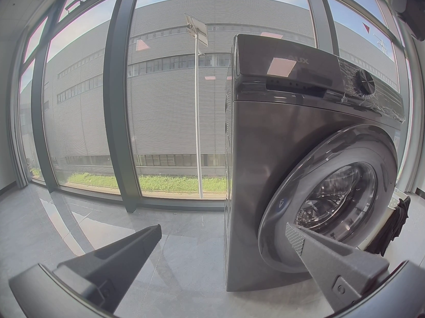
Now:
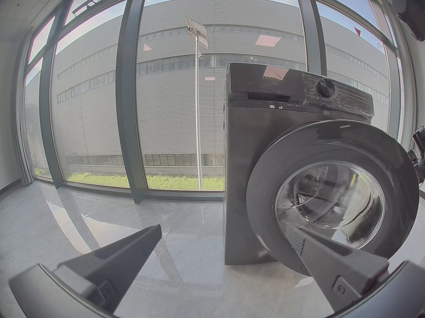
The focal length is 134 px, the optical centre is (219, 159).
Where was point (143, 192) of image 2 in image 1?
[136, 200]
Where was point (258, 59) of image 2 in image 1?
hidden
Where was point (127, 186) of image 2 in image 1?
[119, 192]
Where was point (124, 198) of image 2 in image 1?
[116, 206]
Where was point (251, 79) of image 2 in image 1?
[271, 59]
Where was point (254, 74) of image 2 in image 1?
[275, 52]
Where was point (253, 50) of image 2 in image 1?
hidden
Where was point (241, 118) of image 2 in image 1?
[255, 119]
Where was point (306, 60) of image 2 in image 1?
hidden
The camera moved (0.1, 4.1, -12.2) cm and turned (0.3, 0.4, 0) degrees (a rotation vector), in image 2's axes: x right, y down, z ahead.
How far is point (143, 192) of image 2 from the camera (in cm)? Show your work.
Same point in image 1: (136, 200)
Lens distortion: too large to triangulate
Estimated depth ≈ 103.7 cm
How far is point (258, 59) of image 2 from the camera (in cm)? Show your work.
Same point in image 1: hidden, so can't triangulate
Estimated depth ≈ 78.1 cm
